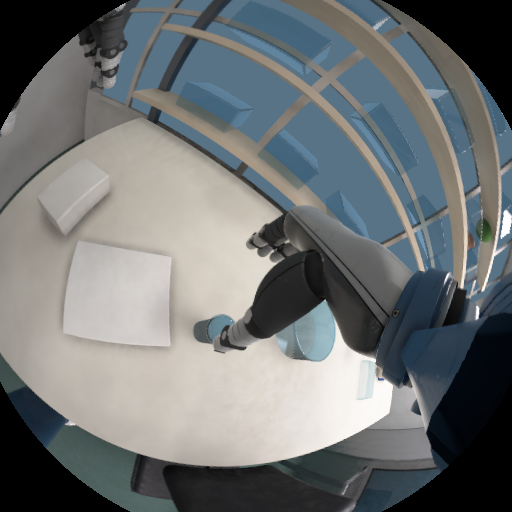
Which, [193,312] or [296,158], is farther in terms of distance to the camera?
[296,158]

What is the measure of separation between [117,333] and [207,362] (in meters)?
0.26

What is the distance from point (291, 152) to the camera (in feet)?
2.80

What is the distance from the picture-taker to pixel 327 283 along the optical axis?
0.09 meters

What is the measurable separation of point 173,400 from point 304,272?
48.4 cm

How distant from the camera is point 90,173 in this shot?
0.988 feet

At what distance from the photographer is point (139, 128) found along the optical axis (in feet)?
1.83

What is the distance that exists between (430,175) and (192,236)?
54.51 inches

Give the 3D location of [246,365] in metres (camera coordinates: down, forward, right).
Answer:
(0.345, 0.465, -0.030)

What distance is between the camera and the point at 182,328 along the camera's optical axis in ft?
1.34

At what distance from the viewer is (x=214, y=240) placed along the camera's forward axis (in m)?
0.59

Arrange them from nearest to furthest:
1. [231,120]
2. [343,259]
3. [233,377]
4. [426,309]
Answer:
[426,309], [343,259], [233,377], [231,120]

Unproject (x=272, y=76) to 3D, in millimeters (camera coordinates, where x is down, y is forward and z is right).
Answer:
(-910, 525, 84)

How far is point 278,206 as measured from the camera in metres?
1.14

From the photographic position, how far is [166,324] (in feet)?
1.22

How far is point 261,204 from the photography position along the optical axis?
2.764 feet

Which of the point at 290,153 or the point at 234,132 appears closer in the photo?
the point at 234,132

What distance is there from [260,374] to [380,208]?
118.1 cm

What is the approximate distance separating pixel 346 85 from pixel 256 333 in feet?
3.48

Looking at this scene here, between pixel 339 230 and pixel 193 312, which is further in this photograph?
pixel 193 312

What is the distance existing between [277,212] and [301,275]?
840 mm

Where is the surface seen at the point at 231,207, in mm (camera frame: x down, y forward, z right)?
(-207, 707, -104)

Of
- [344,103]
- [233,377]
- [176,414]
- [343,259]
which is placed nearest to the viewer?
[343,259]
